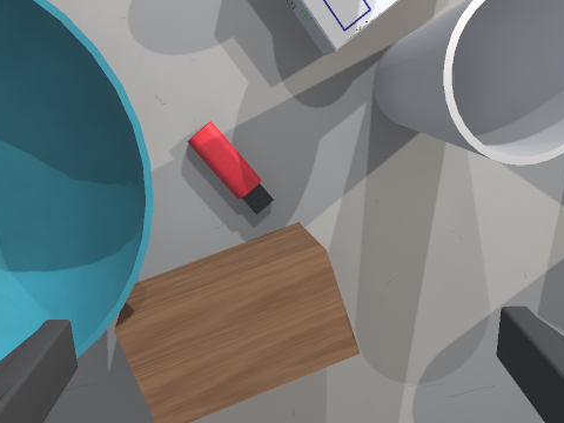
Say the depth of the block seen at (234, 324).
227 millimeters
Pixel (384, 213) — depth?
291 millimeters
I'd like to know the distance between pixel (33, 109) and the bowl seen at (9, 188).
40 millimeters
Which of the bowl seen at (9, 188) or pixel (541, 27) is the shorter distance from the camera?
pixel (541, 27)
Say how much deeper the plug seen at (229, 167) sits than pixel (421, 95).
54 millimeters
depth of the cup seen at (502, 76)
244 millimeters
Depth check: which is nearer the camera, pixel (432, 308) or pixel (166, 120)?
pixel (166, 120)
